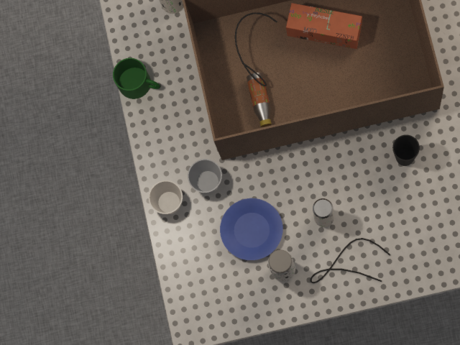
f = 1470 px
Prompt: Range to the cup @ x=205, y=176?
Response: 3.96 m, roughly.

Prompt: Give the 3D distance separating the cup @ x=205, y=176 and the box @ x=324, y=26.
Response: roughly 0.51 m

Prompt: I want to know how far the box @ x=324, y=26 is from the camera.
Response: Looks like 3.94 m.

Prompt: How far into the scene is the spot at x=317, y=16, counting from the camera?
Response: About 3.95 m.

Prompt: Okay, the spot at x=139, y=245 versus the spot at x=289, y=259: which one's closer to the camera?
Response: the spot at x=289, y=259

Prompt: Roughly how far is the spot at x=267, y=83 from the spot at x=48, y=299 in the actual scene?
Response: They're about 1.12 m apart.

